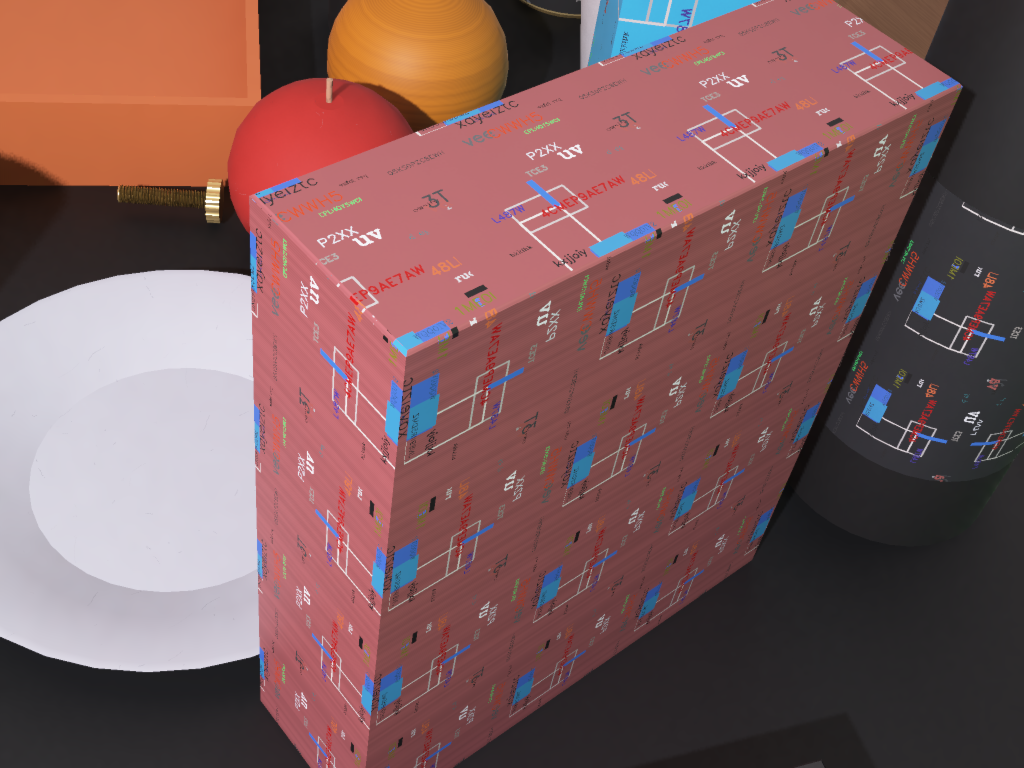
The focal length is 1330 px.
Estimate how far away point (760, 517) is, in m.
0.467
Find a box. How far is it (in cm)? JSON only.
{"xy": [558, 366], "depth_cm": 29.5}
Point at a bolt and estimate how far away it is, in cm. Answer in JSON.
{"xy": [179, 198], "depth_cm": 57.4}
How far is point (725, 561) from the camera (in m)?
0.474
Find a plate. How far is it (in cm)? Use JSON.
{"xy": [131, 473], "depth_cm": 48.2}
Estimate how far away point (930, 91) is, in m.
0.337
